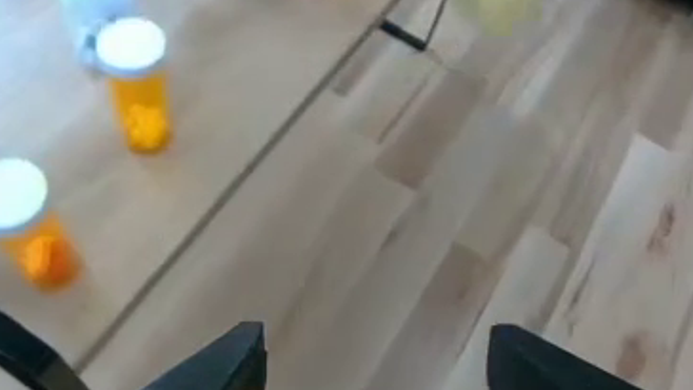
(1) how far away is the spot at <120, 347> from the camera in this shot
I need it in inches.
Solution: 15.2 in
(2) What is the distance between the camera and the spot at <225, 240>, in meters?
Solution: 0.436 m
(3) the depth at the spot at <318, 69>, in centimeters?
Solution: 33.4 cm
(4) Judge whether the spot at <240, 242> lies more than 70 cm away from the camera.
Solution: no
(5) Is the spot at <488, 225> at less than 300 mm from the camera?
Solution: no
